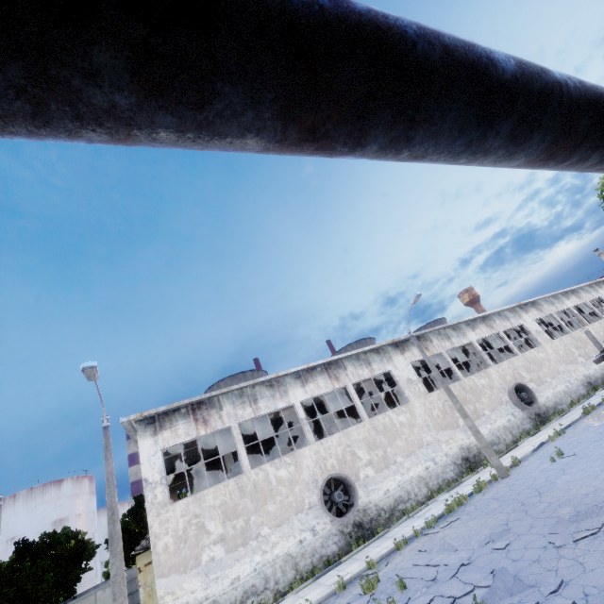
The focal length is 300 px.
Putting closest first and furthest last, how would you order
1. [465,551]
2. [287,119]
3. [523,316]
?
[287,119], [465,551], [523,316]

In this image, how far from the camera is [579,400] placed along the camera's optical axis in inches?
1005

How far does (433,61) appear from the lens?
1.28m

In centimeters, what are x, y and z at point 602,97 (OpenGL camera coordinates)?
(200, 136, -201)

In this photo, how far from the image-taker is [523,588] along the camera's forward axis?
6.66 m

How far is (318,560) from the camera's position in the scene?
48.8 ft

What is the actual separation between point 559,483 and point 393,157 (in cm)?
1546

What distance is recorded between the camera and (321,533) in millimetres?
15539

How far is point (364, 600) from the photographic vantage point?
951 centimetres

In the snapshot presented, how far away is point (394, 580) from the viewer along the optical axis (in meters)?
9.23

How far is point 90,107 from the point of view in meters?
0.88

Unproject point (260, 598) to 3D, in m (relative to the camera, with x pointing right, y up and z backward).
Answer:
(-1.83, -13.25, -13.48)

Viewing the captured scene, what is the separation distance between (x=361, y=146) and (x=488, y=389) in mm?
28388

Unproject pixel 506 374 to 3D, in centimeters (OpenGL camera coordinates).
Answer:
(1755, -620, -2594)

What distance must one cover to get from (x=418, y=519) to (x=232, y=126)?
19.6 metres

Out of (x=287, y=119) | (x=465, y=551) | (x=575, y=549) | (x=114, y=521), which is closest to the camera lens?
(x=287, y=119)

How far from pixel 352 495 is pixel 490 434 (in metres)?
12.0

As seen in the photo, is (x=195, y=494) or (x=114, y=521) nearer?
(x=114, y=521)

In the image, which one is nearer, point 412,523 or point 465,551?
point 465,551

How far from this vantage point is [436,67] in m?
1.29

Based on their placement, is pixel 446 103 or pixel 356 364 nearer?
pixel 446 103

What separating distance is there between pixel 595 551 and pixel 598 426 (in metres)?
13.6

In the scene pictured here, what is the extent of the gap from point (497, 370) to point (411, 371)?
28.9 feet
